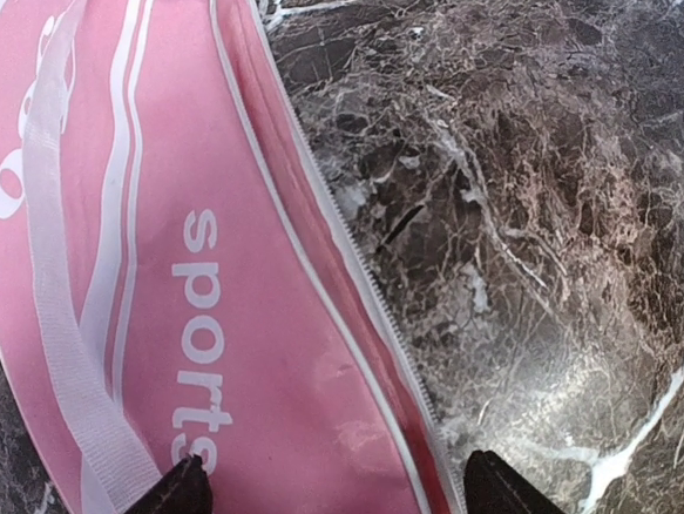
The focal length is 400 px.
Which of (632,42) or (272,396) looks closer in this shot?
(272,396)

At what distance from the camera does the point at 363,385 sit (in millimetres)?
104

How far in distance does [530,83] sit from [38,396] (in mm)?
219

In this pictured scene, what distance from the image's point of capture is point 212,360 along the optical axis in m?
0.11

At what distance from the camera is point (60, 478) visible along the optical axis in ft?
0.33

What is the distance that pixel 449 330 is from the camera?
0.12 meters

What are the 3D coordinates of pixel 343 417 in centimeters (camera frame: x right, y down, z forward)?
(0.0, 4.2, 10.1)

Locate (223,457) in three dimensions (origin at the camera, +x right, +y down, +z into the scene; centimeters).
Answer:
(-3.2, 5.5, 9.8)

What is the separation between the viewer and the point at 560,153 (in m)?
0.13

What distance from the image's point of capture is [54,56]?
0.466ft

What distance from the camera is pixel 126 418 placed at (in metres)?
0.10

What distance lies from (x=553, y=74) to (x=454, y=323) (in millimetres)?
107

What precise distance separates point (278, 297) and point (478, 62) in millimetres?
115

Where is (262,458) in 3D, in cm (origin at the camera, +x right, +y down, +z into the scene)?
(-2.1, 5.4, 9.8)

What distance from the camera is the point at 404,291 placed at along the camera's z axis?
4.86 inches

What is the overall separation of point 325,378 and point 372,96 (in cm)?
9.7

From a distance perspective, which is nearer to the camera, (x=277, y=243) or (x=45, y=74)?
(x=277, y=243)

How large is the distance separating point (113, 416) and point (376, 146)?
12.4 cm

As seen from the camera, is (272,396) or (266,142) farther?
(266,142)

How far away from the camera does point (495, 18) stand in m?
0.14

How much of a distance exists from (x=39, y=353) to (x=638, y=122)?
0.25m
